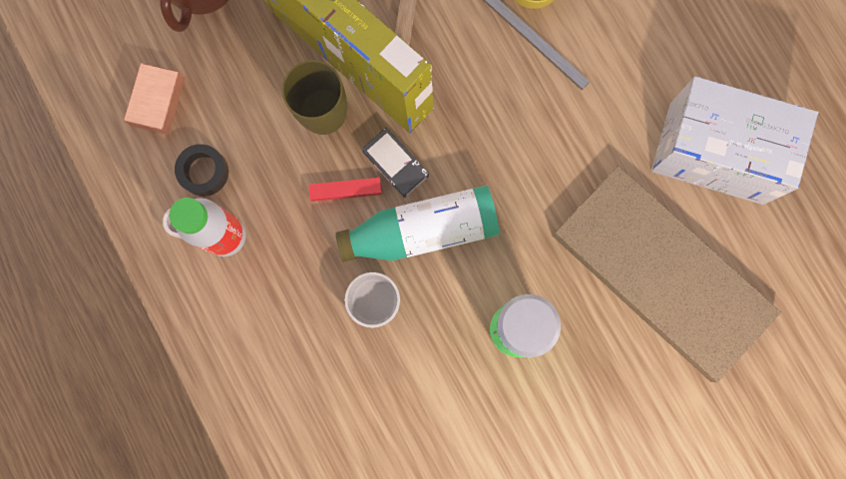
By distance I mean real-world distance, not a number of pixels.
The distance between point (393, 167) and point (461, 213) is 9.0 cm.
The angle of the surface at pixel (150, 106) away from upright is 90°.
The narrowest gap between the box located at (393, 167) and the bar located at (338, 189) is 0.5 cm.
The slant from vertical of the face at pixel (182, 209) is 90°.
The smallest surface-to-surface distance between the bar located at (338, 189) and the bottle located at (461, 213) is 2.2 cm.
